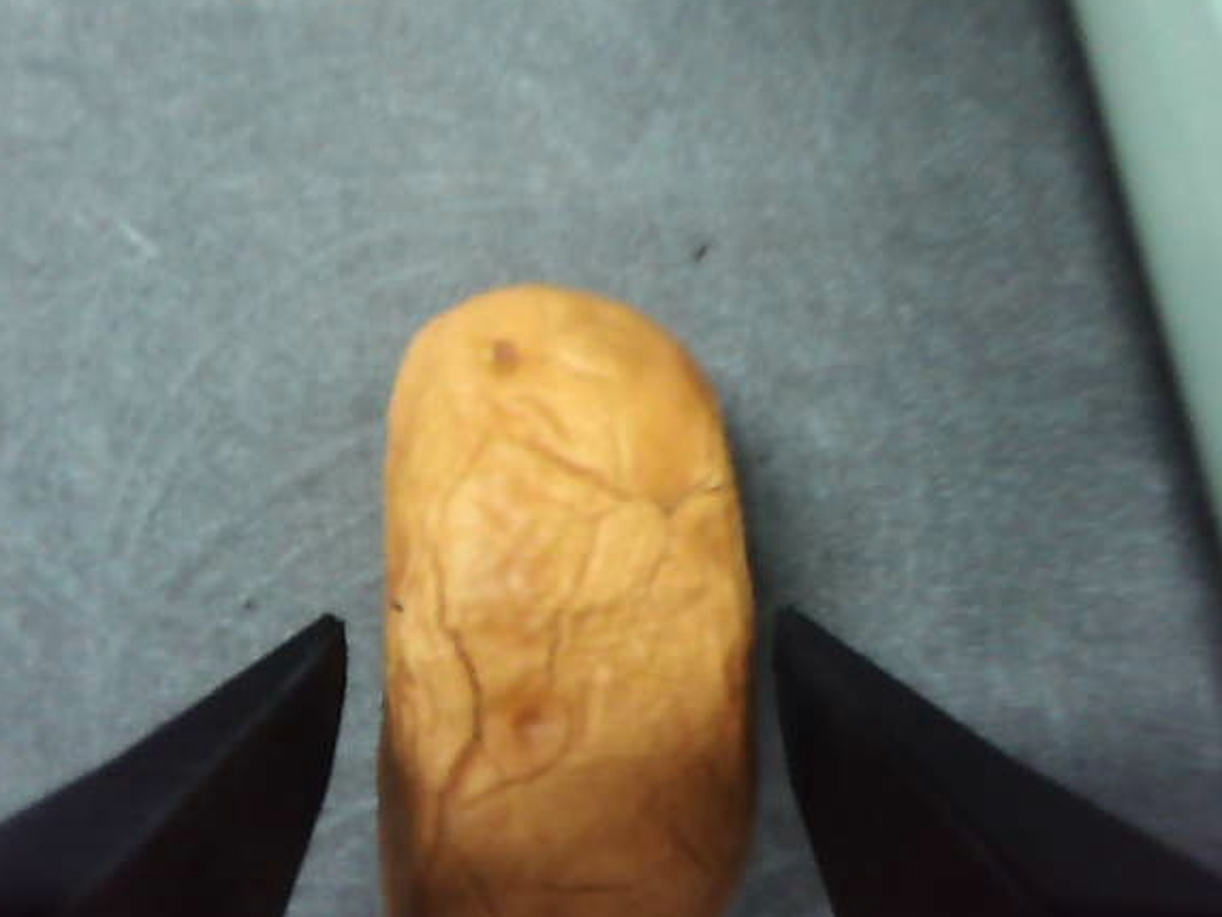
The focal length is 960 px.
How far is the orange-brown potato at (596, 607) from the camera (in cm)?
11.6
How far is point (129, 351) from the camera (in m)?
0.166
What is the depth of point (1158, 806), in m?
0.155
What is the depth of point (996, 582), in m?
0.163
